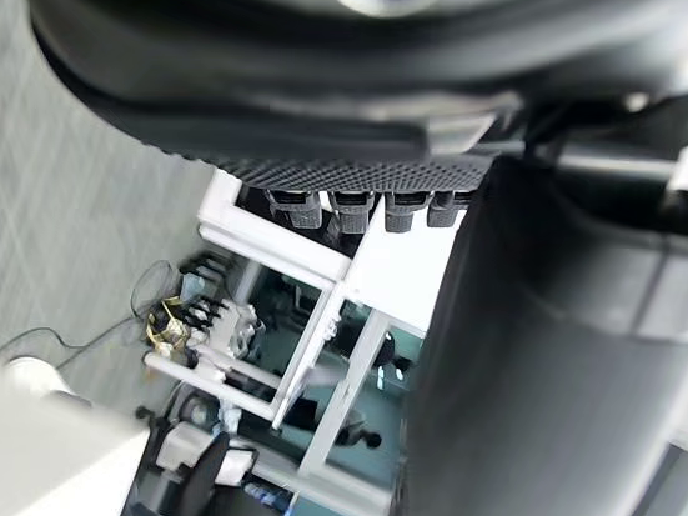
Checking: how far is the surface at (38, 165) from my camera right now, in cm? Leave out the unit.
106.0

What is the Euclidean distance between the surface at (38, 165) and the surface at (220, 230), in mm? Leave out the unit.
835

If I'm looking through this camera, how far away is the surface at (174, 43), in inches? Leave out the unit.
1.7

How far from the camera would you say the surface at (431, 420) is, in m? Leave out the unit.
0.059

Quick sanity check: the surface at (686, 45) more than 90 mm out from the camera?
No

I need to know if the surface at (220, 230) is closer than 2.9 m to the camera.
Yes

